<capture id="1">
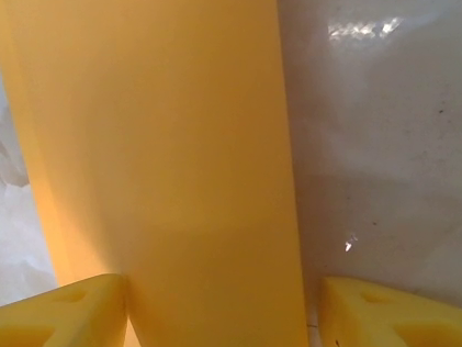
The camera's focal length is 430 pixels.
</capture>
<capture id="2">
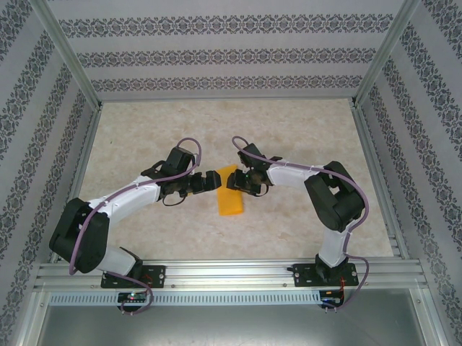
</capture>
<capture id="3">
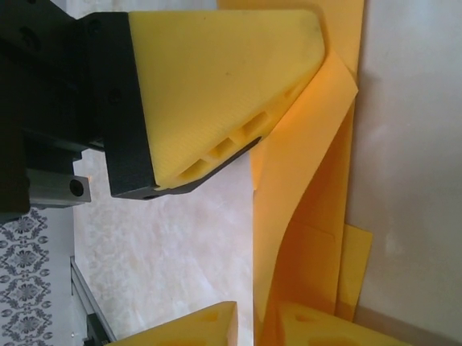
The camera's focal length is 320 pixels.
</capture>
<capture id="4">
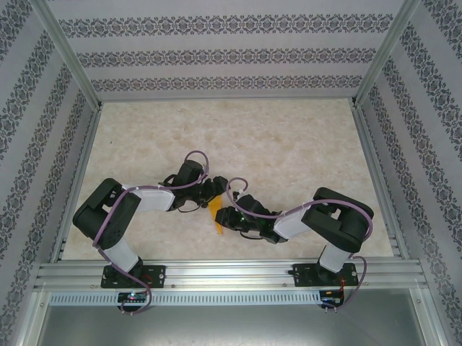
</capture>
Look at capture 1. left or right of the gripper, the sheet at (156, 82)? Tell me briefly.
Left, that's it.
